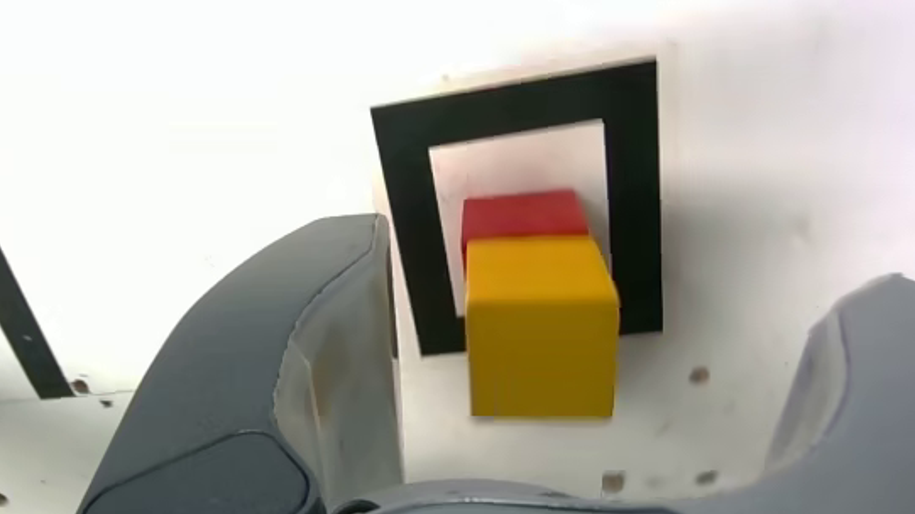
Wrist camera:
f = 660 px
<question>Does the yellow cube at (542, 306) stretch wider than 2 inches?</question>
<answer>no</answer>
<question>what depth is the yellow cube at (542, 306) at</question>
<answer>6.8 inches</answer>
